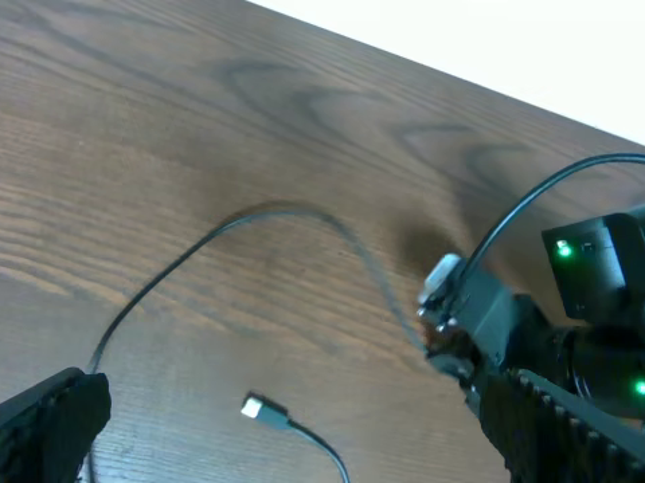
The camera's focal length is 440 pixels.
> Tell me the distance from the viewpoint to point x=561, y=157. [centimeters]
Approx. 55.3 centimeters
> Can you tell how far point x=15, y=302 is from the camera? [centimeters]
Approx. 33.6 centimeters
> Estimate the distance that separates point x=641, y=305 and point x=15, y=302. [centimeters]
Approx. 42.9 centimeters
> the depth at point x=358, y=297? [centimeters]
Approx. 42.6 centimeters
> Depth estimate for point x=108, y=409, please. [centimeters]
Approx. 9.6 centimeters
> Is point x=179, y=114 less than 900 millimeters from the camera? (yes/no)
Yes
